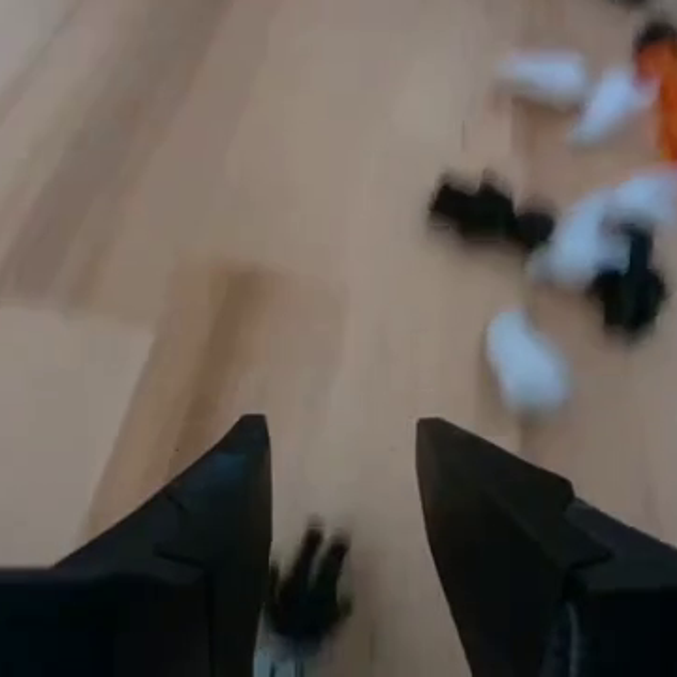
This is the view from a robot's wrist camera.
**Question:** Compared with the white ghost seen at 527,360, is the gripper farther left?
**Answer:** Yes.

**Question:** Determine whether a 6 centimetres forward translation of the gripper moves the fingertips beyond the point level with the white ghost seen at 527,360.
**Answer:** Yes.

